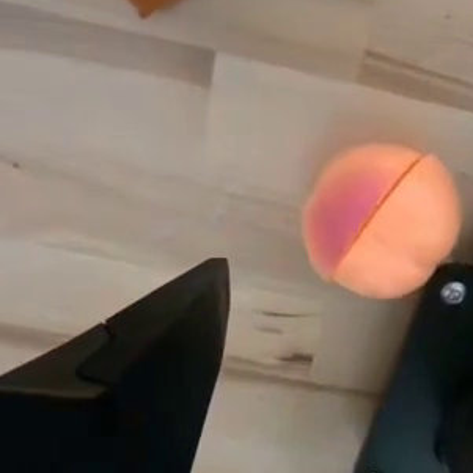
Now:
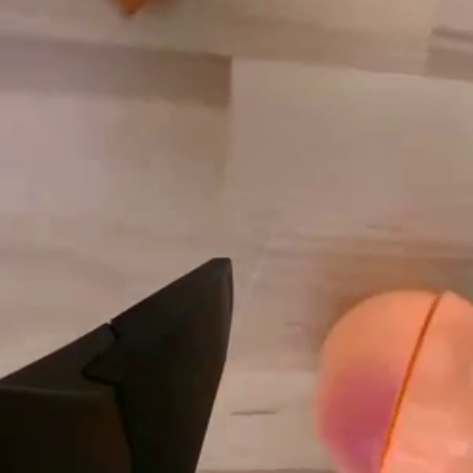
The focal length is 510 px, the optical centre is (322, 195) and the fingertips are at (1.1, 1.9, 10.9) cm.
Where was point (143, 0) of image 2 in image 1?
[156, 7]
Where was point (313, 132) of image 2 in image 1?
[271, 113]
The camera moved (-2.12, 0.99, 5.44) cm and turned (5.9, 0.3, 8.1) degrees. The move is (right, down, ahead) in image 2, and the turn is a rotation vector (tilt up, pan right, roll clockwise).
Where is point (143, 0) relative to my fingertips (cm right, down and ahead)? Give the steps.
Match in image 1: (156, 7)
Lens distortion: small
Without the rotation = (156, 7) rotated by (-5.9, -0.3, -8.1) degrees = (137, 89)
Parallax in y = 89 - 0 = 89 px
Pixels from centre = 89 - 195 = -106 px
Depth = (focal length × move down - pixels from centre × move ahead) / parallax = (510 × 0.99 - (-106) × 5.44) / 89 = (504.9 - (-576.64)) / 89 = 1081.54 / 89 = 12.2 cm
Right of the camera = (x - centre x) × depth / focal length = (143 - 322) × 12.2 / 510 = -4.3 cm
Down from the camera = (y - centre y) × depth / focal length = (0 - 195) × 12.2 / 510 = -4.7 cm
From the fingertips = (right, down, depth) - fingertips = (-4.3, -4.7, 12.2) - (1.1, 1.9, 10.9) = (-5.4, -6.6, 1.3) cm
Between the fingers? no
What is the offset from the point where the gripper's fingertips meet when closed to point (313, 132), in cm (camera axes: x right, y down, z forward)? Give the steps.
Match in image 1: (271, 113)
Lens distortion: small
Without the rotation = (271, 113) rotated by (-5.9, -0.3, -8.1) degrees = (262, 174)
Parallax in x = 262 - 313 = -51 px
Pixels from centre = 262 - 322 = -60 px
Depth = (focal length × move right - pixels from centre × move ahead) / parallax = (510 × (-2.12) - (-60) × 5.44) / (-51) = (-1081.2 - (-326.4)) / (-51) = -754.8 / (-51) = 14.8 cm
Right of the camera = (x - centre x) × depth / focal length = (313 - 322) × 14.8 / 510 = -0.3 cm
Down from the camera = (y - centre y) × depth / focal length = (132 - 195) × 14.8 / 510 = -1.8 cm
From the fingertips = (right, down, depth) - fingertips = (-0.3, -1.8, 14.8) - (1.1, 1.9, 10.9) = (-1.4, -3.7, 3.9) cm
Between the fingers? no
